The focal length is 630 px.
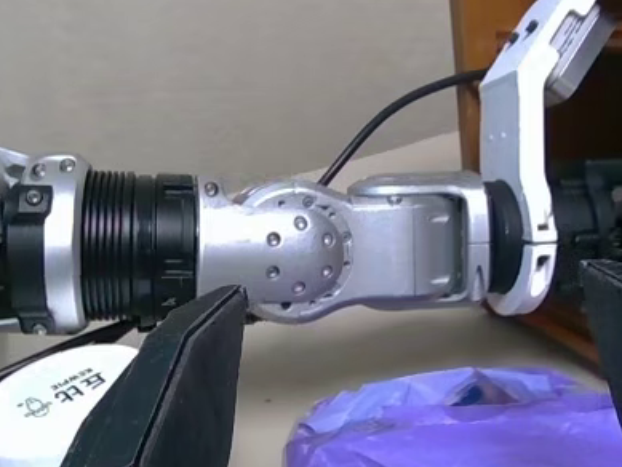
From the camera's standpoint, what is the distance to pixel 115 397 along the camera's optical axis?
77 mm

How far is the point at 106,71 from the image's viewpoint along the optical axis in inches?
34.33

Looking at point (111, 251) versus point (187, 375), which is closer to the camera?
point (187, 375)

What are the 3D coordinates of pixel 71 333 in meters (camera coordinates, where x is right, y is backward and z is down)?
(-0.084, -0.222, 0.035)

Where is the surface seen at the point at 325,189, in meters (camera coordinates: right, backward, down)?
(0.005, -0.231, -0.016)

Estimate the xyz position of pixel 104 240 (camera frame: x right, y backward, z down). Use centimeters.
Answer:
(-6.9, -21.3, 0.2)

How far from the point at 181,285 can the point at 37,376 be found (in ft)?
0.179

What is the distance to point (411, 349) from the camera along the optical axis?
338 mm

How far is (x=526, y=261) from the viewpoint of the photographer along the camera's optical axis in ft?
0.745

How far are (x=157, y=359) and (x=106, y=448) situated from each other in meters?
0.016

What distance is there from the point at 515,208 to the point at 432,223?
3.1 centimetres

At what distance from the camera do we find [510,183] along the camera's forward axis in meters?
0.232

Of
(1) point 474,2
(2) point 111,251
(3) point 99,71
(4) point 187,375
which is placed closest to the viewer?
(4) point 187,375

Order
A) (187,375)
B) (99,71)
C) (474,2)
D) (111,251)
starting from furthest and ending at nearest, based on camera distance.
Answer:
(99,71) > (474,2) > (111,251) > (187,375)

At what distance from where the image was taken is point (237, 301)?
109 mm

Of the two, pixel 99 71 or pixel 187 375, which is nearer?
pixel 187 375

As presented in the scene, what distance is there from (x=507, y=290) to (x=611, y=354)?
0.476 ft

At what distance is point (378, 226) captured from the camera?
0.765ft

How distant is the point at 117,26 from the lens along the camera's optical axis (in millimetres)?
861

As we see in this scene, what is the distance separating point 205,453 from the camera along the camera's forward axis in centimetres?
8.4

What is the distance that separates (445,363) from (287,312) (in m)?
0.122

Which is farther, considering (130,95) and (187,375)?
(130,95)

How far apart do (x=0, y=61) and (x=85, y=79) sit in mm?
104
